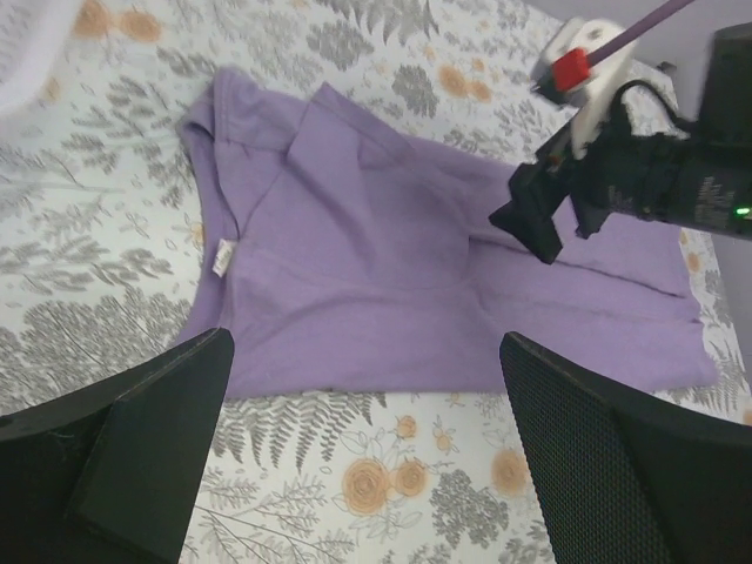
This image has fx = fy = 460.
If the gripper had to move its fingertip point to the white label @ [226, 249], what x, y, z displacement in cm along the camera axes (x right, y down, z forward) would that be?

[-10.1, -4.5, 18.6]

